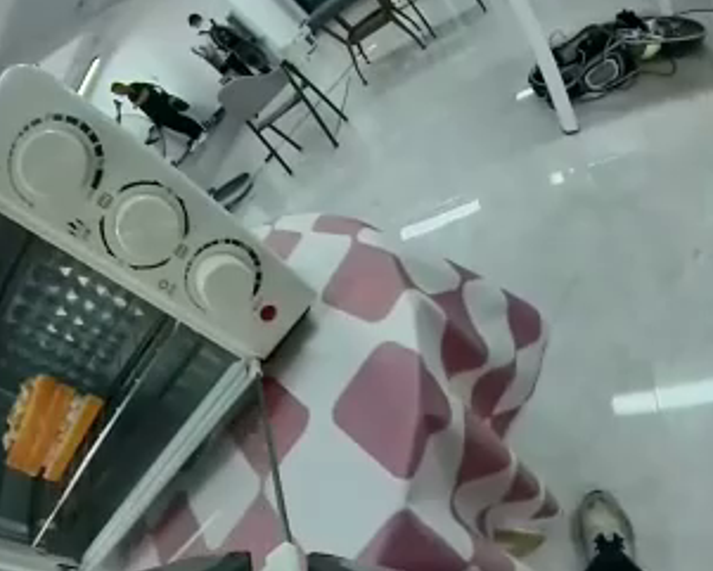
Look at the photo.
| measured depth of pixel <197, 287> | 224 millimeters |
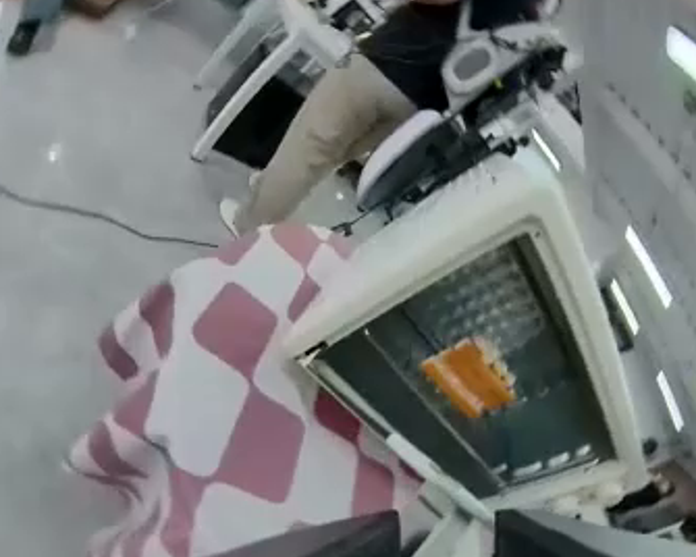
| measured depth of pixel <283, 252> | 402 millimeters |
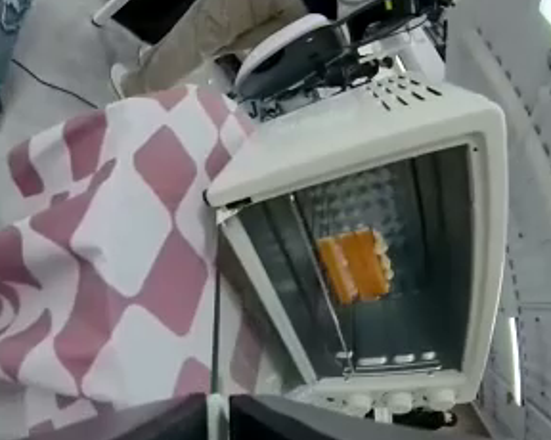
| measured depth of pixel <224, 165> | 369 millimeters |
